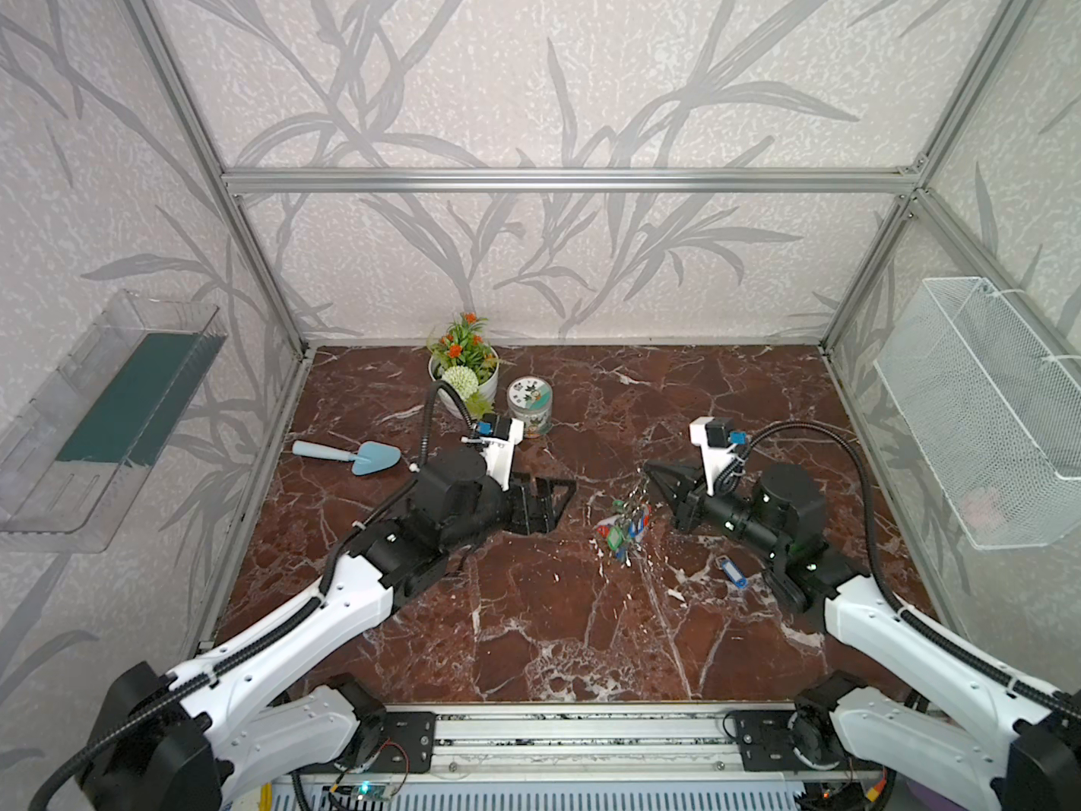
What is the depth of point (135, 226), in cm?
80.0
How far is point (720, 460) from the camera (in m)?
0.685
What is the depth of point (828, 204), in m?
1.040
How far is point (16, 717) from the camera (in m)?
0.615
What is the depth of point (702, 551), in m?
0.932
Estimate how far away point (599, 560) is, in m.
0.924
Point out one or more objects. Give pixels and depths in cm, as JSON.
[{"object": "blue tagged key", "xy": [727, 567], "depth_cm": 91.1}, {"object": "green circuit board", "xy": [362, 790], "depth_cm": 71.7}, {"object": "white wire mesh basket", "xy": [1015, 466], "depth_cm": 78.2}]
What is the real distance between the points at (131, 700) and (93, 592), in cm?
41.6
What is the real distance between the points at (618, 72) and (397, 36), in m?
0.333
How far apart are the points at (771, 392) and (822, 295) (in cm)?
24.4
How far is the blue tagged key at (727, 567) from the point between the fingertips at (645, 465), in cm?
27.5
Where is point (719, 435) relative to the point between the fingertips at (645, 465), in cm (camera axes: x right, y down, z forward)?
6.7, -5.1, -11.3
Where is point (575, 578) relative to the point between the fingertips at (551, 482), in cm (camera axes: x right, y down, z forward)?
4.1, 17.7, 13.3
